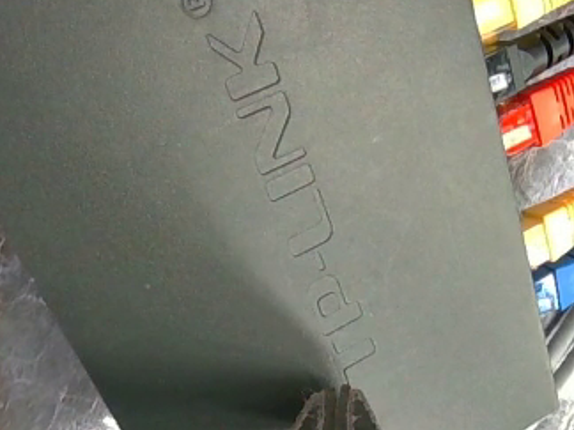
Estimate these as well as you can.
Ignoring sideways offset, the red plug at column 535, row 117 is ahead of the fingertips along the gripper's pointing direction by 6.1 centimeters.
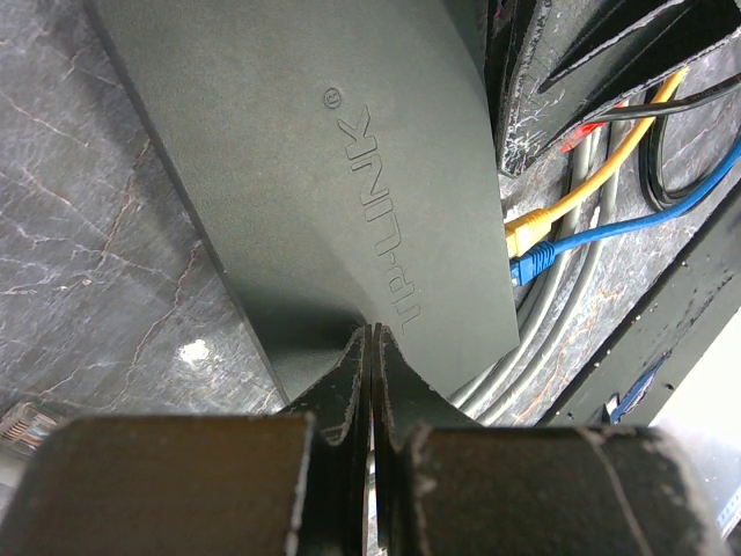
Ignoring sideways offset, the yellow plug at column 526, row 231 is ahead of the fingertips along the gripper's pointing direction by 5.6 centimeters.
